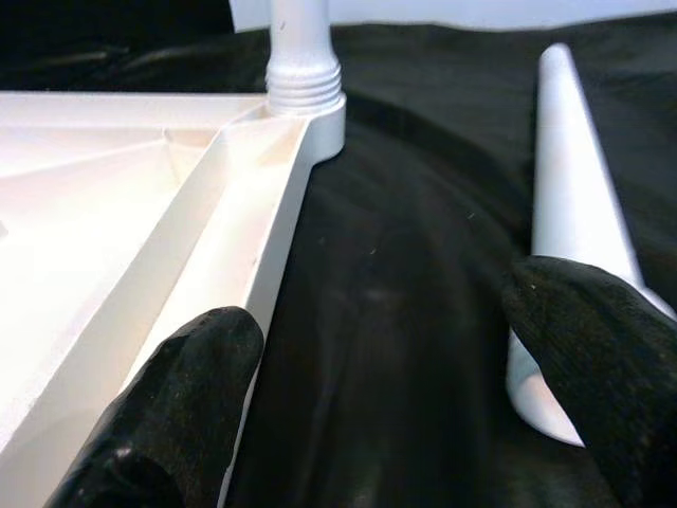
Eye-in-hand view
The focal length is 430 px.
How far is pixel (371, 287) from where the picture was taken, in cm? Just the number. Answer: 19.5
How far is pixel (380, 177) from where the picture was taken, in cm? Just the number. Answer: 28.0
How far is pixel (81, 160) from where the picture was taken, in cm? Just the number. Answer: 22.5
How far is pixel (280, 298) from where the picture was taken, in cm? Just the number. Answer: 18.5
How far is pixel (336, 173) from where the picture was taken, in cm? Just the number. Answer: 28.4
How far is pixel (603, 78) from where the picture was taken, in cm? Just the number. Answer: 43.2
